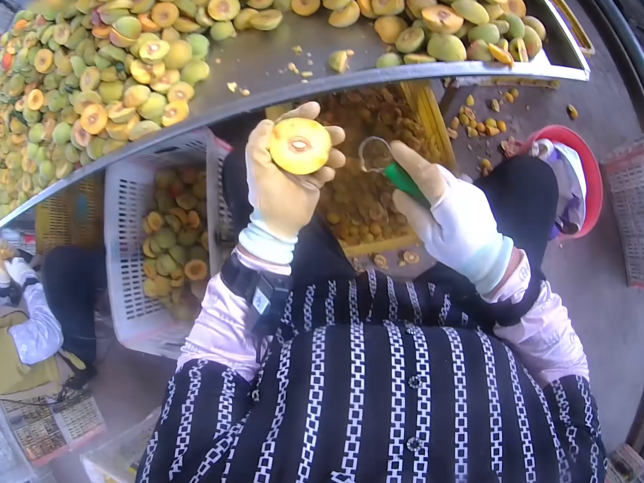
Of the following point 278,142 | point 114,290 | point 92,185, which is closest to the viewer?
point 278,142

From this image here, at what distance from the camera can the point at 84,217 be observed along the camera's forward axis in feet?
2.567

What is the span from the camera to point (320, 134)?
28.3cm

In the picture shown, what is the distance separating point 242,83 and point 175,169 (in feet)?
1.517

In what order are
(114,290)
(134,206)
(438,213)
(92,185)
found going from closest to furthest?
(438,213)
(114,290)
(134,206)
(92,185)

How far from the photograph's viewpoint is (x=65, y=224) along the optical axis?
91.9cm

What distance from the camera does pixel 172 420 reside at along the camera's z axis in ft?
0.622

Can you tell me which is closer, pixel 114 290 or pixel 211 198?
pixel 211 198

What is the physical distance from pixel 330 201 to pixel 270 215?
1.455 ft

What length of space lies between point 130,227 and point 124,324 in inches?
11.09

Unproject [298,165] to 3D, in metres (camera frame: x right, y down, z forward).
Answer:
(-0.022, -0.075, 0.284)

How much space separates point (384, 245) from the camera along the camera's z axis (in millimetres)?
579

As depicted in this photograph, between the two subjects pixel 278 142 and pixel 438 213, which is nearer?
pixel 438 213

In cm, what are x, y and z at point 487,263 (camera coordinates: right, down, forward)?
(15.4, 2.1, 24.2)

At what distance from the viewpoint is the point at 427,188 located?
0.243 metres

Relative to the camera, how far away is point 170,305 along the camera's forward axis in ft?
2.693

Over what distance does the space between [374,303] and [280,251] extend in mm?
134

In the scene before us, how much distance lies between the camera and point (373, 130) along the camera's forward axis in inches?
27.62

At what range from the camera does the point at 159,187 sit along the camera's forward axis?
78.1 centimetres

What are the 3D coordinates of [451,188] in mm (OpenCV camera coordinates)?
(117, -47, 244)

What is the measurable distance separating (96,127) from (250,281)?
446 mm

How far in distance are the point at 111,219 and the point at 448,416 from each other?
83.1 centimetres

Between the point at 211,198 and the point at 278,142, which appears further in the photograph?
the point at 211,198
